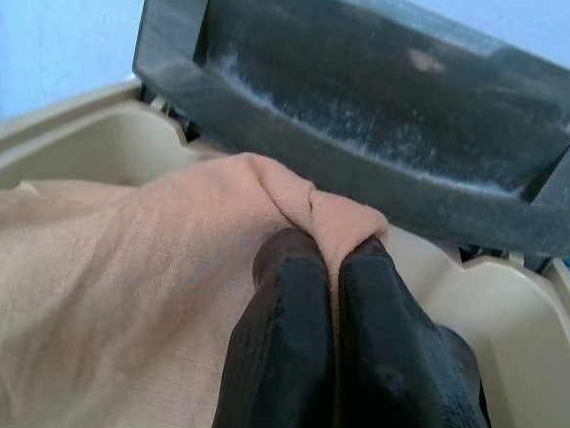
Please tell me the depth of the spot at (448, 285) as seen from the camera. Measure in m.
Approx. 0.389 m.

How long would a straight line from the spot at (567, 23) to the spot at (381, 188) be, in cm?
Approx. 31.2 cm.

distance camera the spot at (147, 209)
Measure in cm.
Approx. 9.5 cm.

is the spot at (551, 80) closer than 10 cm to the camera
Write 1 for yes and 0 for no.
0

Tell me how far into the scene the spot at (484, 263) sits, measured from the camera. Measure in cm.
Approx. 36.3 cm.

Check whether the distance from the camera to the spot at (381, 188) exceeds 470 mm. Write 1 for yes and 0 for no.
0

